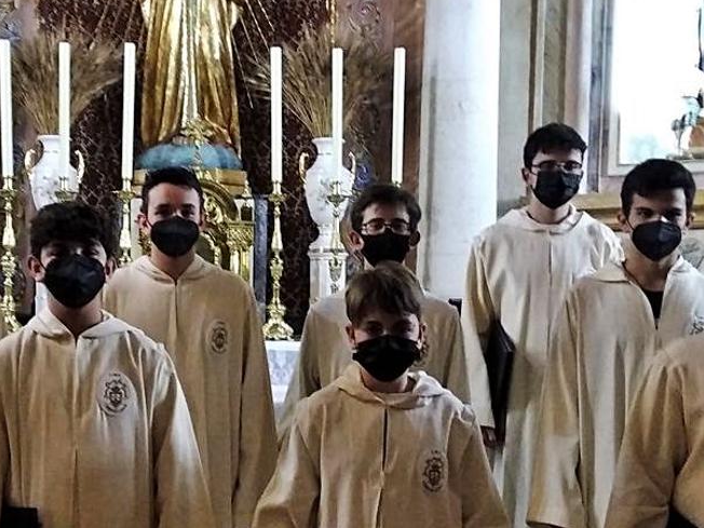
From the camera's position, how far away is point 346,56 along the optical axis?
7.41 m

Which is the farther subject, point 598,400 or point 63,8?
point 63,8

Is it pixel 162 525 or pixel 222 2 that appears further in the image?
pixel 222 2

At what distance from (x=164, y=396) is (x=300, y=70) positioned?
14.6 feet

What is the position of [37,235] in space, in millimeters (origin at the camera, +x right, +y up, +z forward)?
(-799, 72, 3090)

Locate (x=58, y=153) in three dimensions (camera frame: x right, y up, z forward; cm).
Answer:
(-155, 59, 645)

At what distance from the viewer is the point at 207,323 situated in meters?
3.84

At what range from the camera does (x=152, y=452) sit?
317 centimetres

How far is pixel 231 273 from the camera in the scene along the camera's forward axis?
3.98 metres

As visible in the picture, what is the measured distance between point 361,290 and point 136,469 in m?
0.75

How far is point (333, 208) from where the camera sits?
6.61m

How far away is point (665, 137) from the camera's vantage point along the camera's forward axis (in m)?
7.03

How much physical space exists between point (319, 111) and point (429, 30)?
2.53 feet

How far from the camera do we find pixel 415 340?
115 inches

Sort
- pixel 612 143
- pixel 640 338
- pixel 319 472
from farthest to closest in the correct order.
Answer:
pixel 612 143
pixel 640 338
pixel 319 472

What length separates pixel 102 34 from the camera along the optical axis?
7.49m

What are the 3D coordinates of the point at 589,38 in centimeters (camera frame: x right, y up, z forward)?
(130, 125, 705)

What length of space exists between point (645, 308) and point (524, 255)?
0.62 meters

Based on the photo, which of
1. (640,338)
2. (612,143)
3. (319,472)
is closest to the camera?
(319,472)

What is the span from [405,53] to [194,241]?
12.3 ft

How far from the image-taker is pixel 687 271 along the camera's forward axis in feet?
13.0

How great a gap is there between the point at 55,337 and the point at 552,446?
156 centimetres

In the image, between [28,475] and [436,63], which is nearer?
[28,475]
